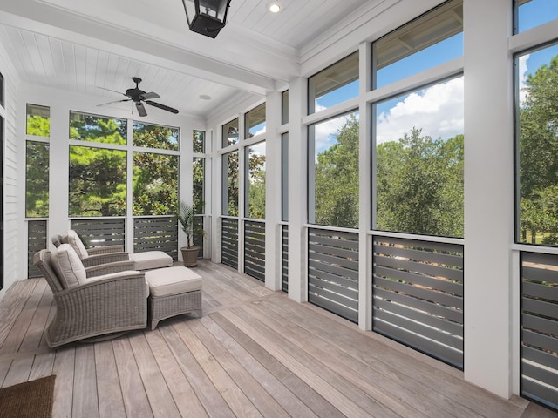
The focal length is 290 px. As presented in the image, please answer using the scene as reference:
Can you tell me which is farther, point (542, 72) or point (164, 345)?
point (164, 345)

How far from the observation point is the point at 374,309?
2961mm

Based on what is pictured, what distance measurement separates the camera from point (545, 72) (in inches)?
74.5

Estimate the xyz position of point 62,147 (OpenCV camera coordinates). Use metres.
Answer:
(-3.68, -1.04, 4.99)

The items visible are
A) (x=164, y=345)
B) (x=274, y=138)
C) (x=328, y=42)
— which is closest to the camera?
(x=164, y=345)

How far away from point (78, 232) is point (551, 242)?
625 centimetres

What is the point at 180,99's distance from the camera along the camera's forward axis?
5387 millimetres

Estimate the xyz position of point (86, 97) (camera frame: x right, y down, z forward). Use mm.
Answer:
(-3383, -1971, 5164)

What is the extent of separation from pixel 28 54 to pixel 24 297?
3.17 metres

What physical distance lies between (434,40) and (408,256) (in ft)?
6.17

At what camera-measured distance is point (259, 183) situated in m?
5.00

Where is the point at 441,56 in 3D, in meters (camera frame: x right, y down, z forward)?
(1.35, -1.27, 2.44)

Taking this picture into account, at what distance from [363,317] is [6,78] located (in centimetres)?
548

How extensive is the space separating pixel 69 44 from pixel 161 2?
1735 mm

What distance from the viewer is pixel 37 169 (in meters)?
4.84

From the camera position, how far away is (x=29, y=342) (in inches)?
106

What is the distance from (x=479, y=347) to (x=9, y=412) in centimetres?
308

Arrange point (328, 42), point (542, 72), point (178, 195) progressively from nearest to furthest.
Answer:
1. point (542, 72)
2. point (328, 42)
3. point (178, 195)

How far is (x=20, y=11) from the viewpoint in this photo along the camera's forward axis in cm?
247

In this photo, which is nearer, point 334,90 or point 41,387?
point 41,387

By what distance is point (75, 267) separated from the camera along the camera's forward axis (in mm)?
2627

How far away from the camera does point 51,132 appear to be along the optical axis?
4.90 m

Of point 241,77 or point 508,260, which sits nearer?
point 508,260
